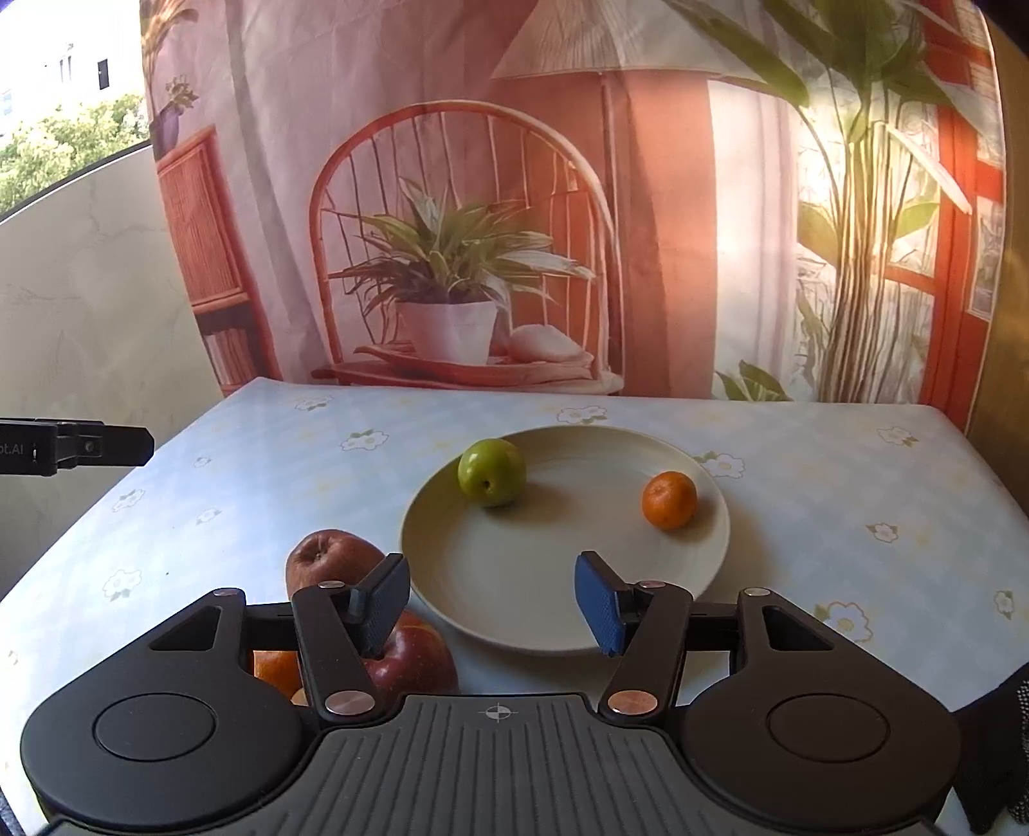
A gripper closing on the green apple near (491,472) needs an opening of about 5 cm.
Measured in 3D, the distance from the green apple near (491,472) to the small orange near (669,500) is 11 cm.
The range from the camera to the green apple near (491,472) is 30 cm.
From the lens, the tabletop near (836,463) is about 31 cm away.
